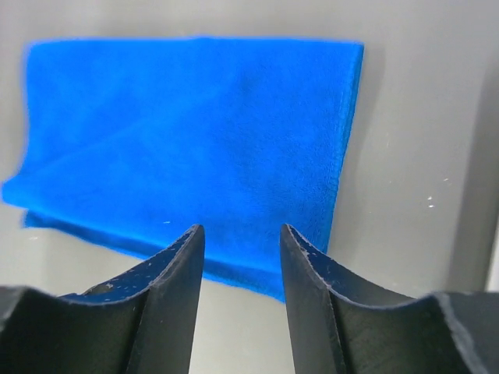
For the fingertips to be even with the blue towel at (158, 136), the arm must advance 12 centimetres.
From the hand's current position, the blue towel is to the left.
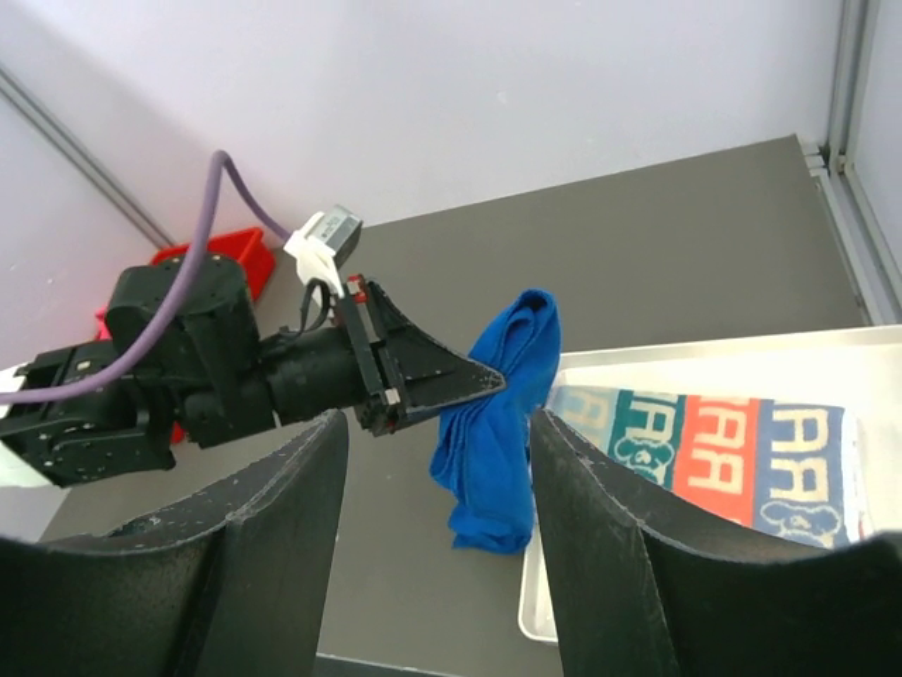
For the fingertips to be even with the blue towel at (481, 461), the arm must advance 10 centimetres.
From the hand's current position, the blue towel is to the right.
